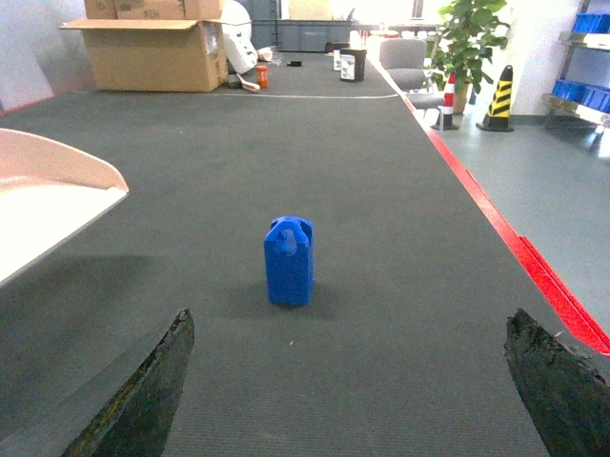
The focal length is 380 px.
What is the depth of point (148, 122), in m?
1.094
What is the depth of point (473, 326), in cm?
39.7
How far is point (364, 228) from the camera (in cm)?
58.0
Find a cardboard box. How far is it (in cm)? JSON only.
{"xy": [192, 52], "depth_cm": 140.7}
